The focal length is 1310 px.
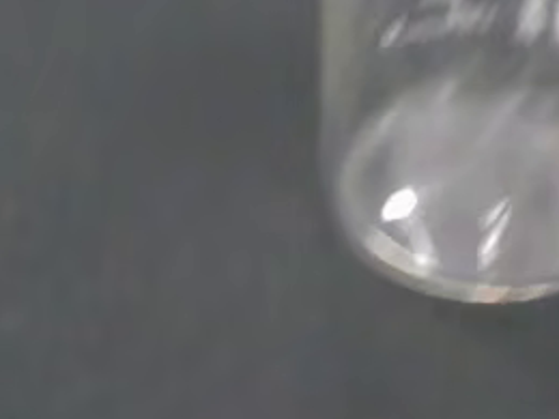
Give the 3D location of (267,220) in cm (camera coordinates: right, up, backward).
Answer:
(-0.3, -0.2, -28.5)

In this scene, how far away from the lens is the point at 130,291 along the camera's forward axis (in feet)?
0.890

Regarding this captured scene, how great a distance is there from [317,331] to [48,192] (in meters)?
0.069

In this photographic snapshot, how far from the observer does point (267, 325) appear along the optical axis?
26.6cm

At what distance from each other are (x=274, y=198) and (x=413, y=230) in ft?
0.115

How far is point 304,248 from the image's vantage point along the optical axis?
28.0cm

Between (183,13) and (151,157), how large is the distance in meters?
0.048

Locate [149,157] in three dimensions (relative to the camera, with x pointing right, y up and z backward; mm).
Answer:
(-29, 12, -296)

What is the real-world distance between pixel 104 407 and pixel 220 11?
117 millimetres

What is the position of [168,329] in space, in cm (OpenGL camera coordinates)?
(-2.2, -2.4, -26.5)

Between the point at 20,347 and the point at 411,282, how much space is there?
81 millimetres

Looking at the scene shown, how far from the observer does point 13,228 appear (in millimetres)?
282

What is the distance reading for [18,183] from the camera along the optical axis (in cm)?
29.0

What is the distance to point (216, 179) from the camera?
0.292 m

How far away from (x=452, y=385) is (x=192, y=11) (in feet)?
0.403

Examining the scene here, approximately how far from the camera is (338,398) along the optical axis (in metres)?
0.255

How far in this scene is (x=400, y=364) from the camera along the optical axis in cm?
26.1

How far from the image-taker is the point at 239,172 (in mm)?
294
